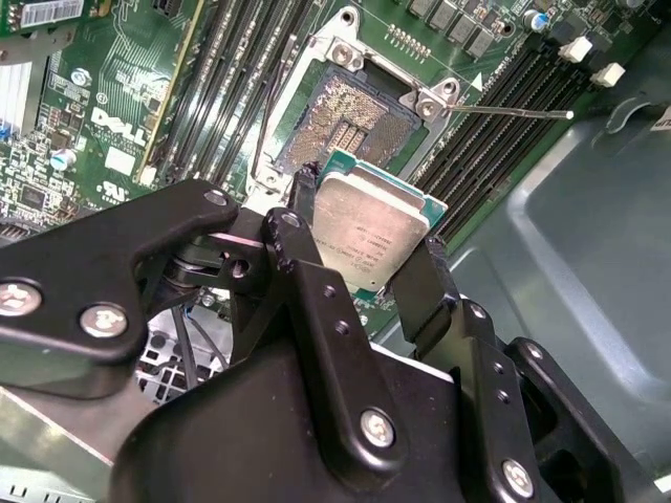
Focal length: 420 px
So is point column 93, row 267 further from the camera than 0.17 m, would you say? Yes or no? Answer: No.
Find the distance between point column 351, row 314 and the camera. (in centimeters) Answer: 8.4 cm.
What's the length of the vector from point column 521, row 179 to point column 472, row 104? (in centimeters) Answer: 5.2 cm.
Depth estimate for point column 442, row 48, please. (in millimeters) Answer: 183 mm.
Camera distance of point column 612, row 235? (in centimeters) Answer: 16.3 cm.
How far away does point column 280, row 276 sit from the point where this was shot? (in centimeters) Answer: 9.5 cm.
